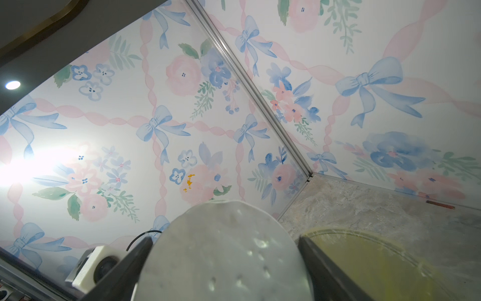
From the fingertips, the distance to the round greyish lid at <221, 255> comes to 2.1cm.
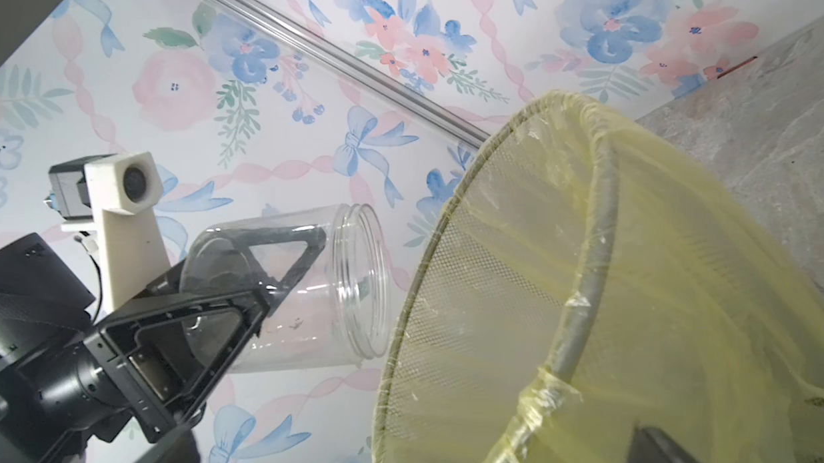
From the fingertips, the distance to the yellow-lined bin at <595, 246> comes to 11.5cm.
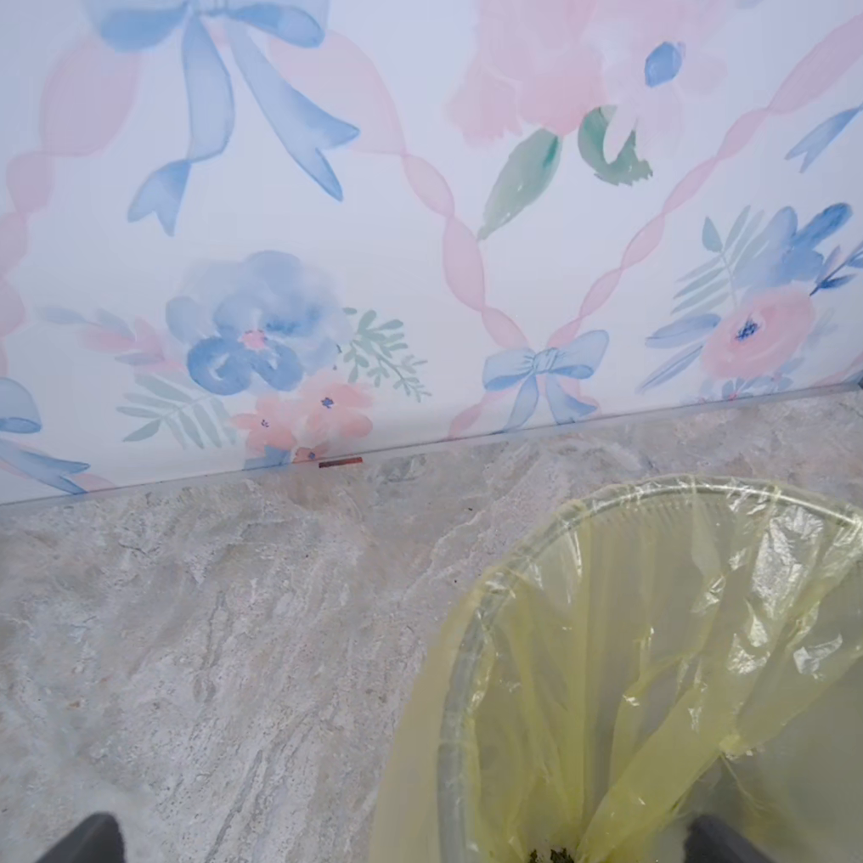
From the fingertips, the distance to the yellow-lined bin at <452, 700> comes to 11.0cm.
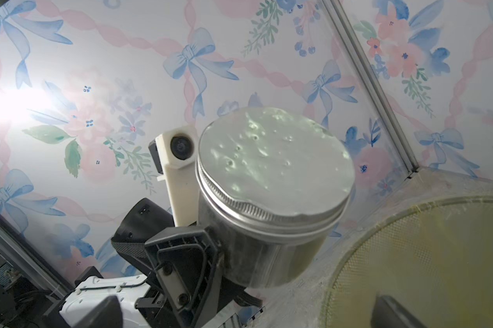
From the fingertips, the distance to the yellow-lined bin at <483, 291> comes to 35.3cm.
